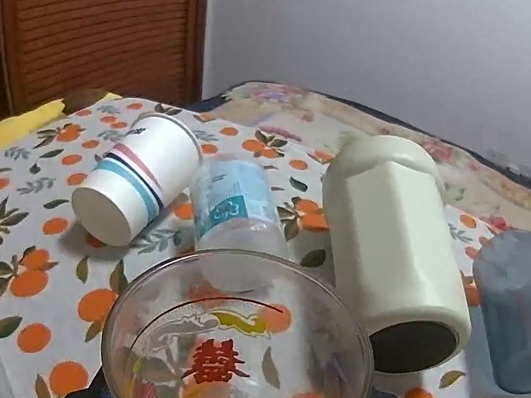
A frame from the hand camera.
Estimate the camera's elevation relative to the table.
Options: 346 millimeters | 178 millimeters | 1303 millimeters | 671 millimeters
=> 178 millimeters
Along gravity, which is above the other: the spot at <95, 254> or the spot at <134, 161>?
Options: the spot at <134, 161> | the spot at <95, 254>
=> the spot at <134, 161>
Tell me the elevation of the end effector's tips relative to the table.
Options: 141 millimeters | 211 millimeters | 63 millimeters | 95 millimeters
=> 63 millimeters
